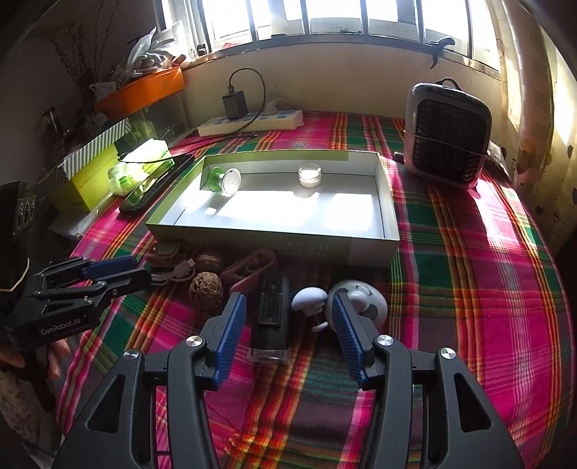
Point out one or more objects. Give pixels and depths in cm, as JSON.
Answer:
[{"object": "box", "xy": [361, 249], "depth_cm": 16.1}, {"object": "black block", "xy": [271, 314], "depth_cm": 13.9}]

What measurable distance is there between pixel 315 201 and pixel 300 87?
16.00 inches

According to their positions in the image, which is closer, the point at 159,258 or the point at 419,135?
the point at 159,258

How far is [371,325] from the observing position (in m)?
0.09

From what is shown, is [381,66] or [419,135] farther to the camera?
[381,66]

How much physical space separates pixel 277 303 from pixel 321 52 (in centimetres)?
55.0

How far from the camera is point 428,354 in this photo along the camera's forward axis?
0.07 metres

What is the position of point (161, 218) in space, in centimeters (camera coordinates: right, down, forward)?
(-14.2, -2.7, 22.2)

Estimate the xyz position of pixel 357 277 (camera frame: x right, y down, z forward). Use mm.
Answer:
(57, 29, 173)

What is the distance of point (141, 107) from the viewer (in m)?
0.38

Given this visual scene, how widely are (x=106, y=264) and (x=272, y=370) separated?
0.17m

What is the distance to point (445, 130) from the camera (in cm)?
18.8

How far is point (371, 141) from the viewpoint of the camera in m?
0.35

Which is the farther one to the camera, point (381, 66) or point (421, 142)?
point (381, 66)

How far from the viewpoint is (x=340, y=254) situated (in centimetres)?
17.0

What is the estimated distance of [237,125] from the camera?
17.40 inches

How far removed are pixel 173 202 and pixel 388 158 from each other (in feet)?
1.03

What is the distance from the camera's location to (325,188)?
25.4cm
